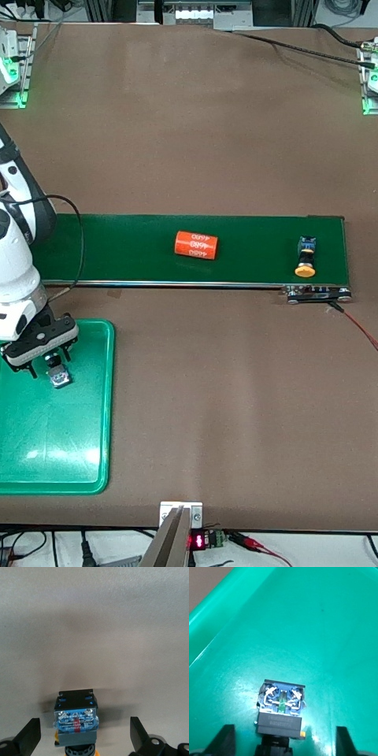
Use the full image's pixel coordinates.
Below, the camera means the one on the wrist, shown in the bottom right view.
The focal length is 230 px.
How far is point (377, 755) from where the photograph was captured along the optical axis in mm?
199

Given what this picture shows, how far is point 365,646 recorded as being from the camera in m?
0.227

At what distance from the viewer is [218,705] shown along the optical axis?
0.196 meters

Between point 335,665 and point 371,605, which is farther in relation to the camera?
point 371,605

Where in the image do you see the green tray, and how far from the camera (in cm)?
(376,629), 23.4 cm

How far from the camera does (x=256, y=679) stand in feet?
0.673

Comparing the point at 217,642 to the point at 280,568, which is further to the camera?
the point at 280,568

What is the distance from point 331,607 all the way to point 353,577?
1.98 inches

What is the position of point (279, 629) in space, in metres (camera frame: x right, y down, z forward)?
(-0.004, -0.032, 0.220)

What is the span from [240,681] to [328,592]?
0.131 m

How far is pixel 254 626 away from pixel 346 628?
0.310 feet

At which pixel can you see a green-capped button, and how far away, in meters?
(279, 719), 0.170 meters

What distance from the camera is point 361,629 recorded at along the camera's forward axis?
232 millimetres

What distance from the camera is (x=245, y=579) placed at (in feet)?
0.695

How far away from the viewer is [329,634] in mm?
226

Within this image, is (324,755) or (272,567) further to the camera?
(272,567)

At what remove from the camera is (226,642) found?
8.29 inches

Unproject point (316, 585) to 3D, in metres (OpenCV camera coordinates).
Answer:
(0.036, -0.083, 0.239)

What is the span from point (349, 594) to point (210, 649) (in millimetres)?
156
